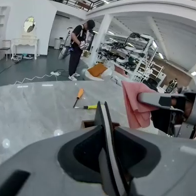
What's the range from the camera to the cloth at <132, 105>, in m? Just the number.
0.172
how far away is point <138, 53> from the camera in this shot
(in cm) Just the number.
151.8
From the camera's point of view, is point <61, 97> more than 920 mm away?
nope
